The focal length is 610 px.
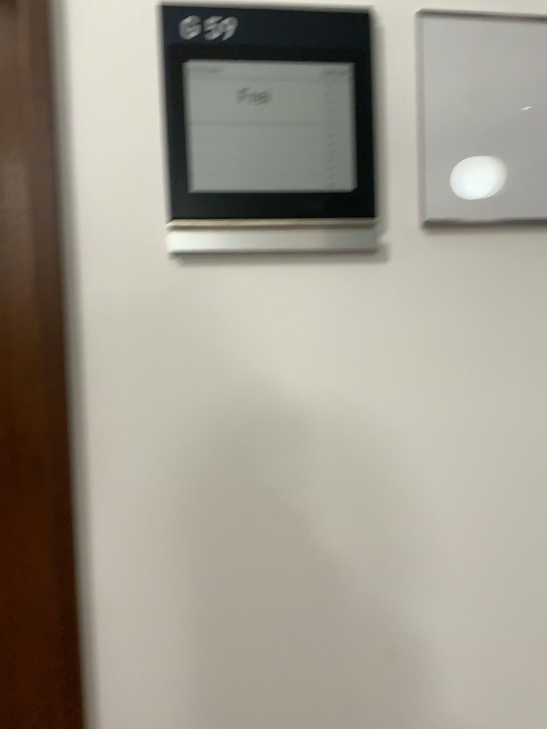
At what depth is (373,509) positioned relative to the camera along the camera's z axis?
0.64 metres

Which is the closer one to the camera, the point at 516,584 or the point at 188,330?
the point at 188,330

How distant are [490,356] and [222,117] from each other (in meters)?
0.37

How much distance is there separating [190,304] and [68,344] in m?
0.12

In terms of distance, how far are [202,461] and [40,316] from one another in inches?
8.4

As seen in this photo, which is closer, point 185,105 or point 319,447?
point 185,105

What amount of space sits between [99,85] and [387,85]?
286mm

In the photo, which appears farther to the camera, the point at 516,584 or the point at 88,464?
the point at 516,584

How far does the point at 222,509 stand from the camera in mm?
621

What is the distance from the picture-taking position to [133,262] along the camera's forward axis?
598mm

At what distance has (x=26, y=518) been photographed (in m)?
0.85

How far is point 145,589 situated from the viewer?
2.01 ft

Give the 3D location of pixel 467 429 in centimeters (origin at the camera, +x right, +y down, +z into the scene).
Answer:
(21, 8, 65)

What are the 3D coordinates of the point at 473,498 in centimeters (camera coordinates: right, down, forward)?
(22, 15, 66)

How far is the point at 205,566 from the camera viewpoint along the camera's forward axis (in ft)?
2.04

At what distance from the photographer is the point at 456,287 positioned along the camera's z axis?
64 cm

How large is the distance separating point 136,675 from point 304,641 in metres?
0.17

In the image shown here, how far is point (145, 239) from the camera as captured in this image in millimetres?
598

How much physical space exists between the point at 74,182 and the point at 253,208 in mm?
173

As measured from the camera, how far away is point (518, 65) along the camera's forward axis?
2.09 feet

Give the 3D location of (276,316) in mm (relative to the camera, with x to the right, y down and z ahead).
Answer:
(4, -41, 620)
